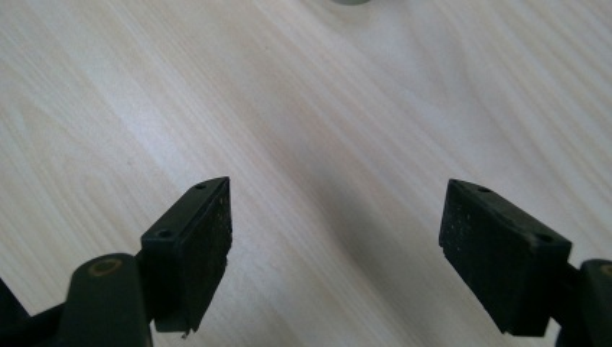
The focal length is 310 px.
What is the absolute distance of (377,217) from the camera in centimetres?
15.8

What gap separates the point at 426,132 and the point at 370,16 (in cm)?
6.4

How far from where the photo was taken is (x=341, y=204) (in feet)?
0.520

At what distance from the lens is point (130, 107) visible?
16.4 centimetres

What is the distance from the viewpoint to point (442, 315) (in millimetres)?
157

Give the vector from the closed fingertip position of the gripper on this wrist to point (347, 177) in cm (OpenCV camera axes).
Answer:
(1.2, -0.5, 4.6)

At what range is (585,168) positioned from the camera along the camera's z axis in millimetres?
152

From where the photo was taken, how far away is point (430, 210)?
6.15 inches

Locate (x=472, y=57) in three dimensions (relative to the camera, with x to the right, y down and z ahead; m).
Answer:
(0.083, -0.057, 0.154)

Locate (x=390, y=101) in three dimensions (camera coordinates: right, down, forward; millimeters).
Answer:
(42, -36, 157)

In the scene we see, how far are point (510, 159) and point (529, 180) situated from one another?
14 millimetres

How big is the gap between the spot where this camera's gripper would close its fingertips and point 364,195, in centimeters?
5.0

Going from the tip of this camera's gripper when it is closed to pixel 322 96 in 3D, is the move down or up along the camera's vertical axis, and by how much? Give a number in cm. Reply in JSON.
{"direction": "up", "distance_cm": 4.5}

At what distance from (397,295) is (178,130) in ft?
0.460

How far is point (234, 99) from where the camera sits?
161mm

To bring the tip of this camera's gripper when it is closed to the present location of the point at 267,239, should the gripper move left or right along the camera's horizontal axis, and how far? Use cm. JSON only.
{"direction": "left", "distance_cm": 2.8}

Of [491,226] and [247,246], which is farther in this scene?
[247,246]

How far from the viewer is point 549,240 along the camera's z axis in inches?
2.53

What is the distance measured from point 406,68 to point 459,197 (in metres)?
0.089

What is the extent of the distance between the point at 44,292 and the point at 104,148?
8.5cm

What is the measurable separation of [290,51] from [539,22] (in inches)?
4.82

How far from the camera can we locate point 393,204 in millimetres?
157

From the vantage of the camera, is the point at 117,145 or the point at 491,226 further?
the point at 117,145

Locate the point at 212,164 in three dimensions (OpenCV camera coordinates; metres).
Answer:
(-0.048, -0.005, 0.162)

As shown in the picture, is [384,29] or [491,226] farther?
[384,29]
